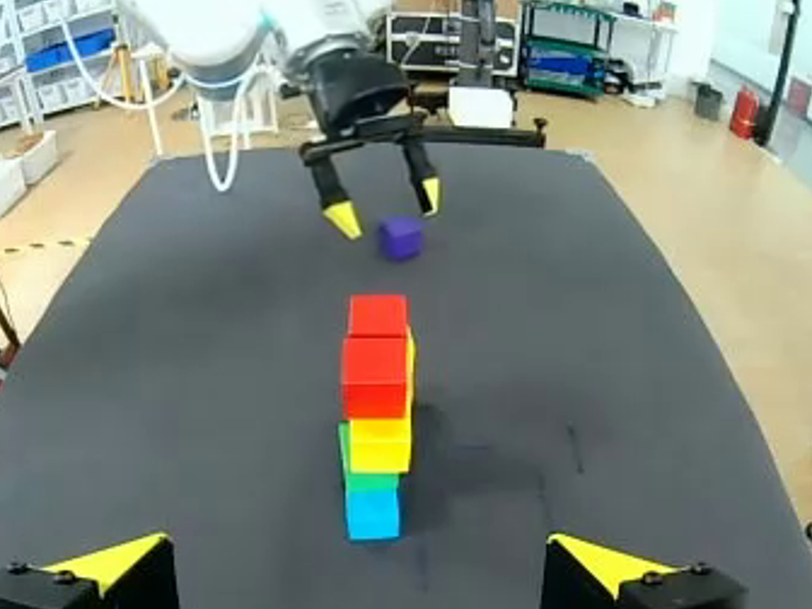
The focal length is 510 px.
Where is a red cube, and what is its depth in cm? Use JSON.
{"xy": [375, 363], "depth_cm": 24.2}
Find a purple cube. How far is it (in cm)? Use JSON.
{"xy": [402, 230], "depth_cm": 48.6}
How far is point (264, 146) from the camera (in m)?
2.63
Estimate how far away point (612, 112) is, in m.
3.19
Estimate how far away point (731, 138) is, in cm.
309.9
